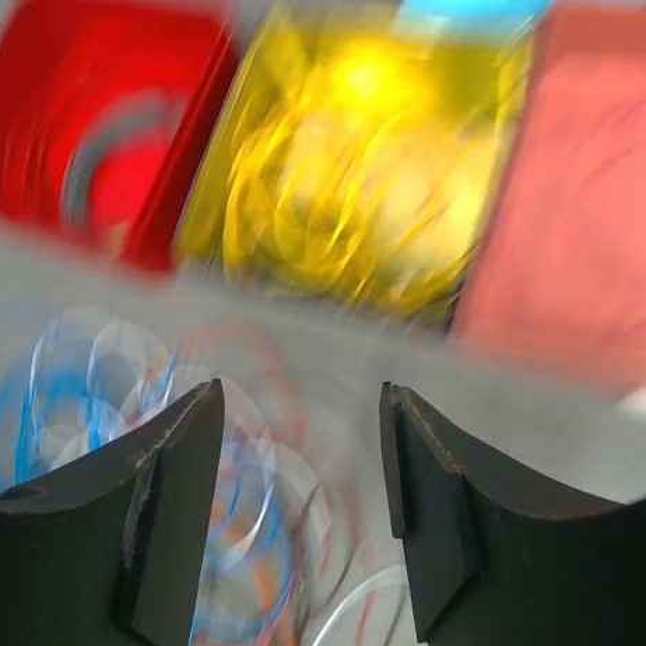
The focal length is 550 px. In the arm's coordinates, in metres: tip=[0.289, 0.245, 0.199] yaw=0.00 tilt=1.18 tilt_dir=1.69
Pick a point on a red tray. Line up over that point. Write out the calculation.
Red tray: at (69, 59)
Where the gripper would land: (398, 452)
Error right in the image ≈ -0.250 m
Error up in the image ≈ 0.317 m
Image right, in the arm's axes = (cos(yaw), sin(yaw)) = (cos(0.00), sin(0.00)) = (1.000, 0.000)
Image up, in the arm's axes = (-sin(yaw), cos(yaw)) = (0.000, 1.000)
Move = error right × image right + error up × image up = -0.250 × (1.000, 0.000) + 0.317 × (0.000, 1.000) = (-0.250, 0.317) m
New position = tip + move = (0.289, 0.245) + (-0.250, 0.317) = (0.039, 0.562) m
Distance to move = √((-0.250)² + 0.317²) = 0.404 m
Lined up to begin with (within 0.02 m)? 0.404 ≥ 0.02, so no
